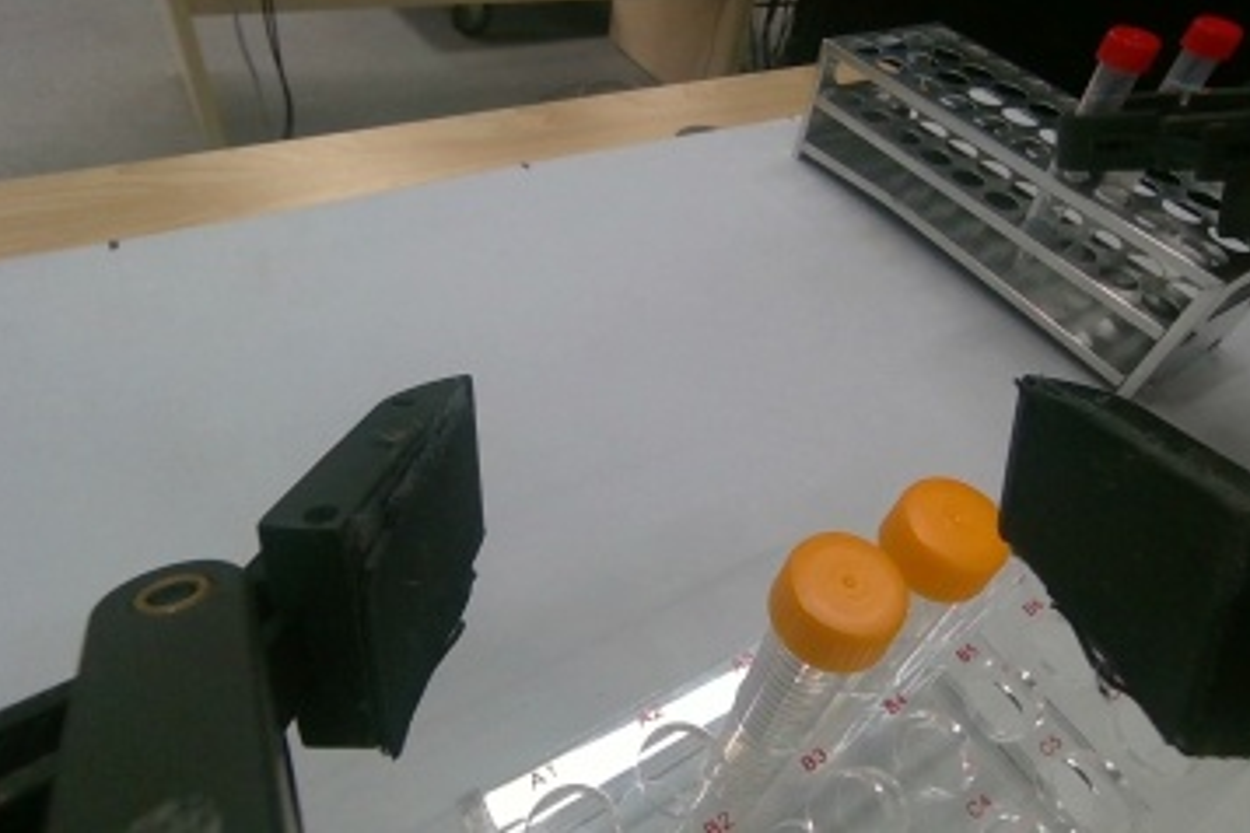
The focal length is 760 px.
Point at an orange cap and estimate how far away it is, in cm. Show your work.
Position in the image: (838, 596)
Edge pixels: (783, 571), (896, 636)
Span in pixels = sqrt((896 - 783)**2 + (636 - 571)**2) = 130 px
True span ~ 2.0 cm
Distance = focal length * true span / span in pixels = 760 * 2.0 / 130 = 11.7 cm
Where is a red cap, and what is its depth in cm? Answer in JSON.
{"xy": [1132, 47], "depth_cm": 30.7}
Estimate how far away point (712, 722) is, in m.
0.157
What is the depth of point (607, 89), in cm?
207.7
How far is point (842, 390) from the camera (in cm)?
33.7
